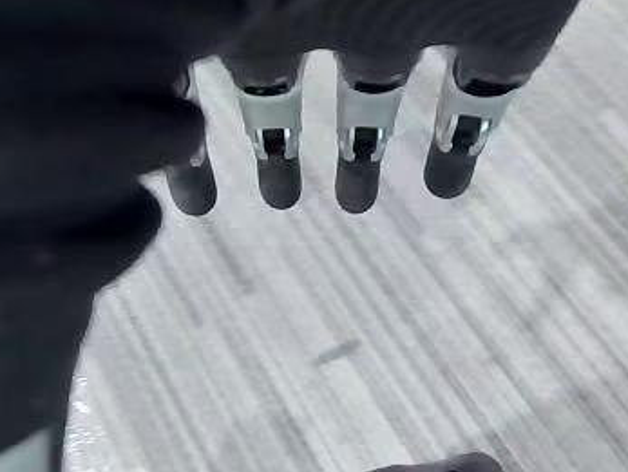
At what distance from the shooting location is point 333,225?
25.13 inches

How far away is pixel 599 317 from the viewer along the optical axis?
58.5 cm

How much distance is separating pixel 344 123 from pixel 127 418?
0.52 m

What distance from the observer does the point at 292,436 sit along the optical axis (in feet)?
1.88

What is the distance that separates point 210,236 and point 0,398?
58.9 cm

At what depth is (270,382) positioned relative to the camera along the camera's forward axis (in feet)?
1.94

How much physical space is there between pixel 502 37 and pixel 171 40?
0.191 ft

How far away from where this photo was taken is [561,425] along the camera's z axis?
55.8 cm

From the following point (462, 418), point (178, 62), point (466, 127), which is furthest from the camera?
point (462, 418)

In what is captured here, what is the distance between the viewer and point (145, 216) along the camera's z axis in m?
0.07

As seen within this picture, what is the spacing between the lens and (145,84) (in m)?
0.06

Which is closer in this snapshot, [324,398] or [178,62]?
[178,62]

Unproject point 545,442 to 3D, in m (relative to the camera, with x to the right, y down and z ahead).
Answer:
(0.220, 0.197, 0.554)

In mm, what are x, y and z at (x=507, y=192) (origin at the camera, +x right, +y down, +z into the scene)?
(209, -46, 632)

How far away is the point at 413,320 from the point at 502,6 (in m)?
0.53

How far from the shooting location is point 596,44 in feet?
2.23

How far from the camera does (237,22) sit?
0.07 meters

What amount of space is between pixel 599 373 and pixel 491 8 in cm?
57.0

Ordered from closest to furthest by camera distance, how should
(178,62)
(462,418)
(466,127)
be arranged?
(178,62) → (466,127) → (462,418)

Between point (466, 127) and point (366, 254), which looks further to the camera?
point (366, 254)

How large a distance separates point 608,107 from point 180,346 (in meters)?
0.54

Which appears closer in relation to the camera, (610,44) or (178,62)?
(178,62)

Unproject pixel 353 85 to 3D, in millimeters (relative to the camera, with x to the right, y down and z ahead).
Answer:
(10, -37, 141)
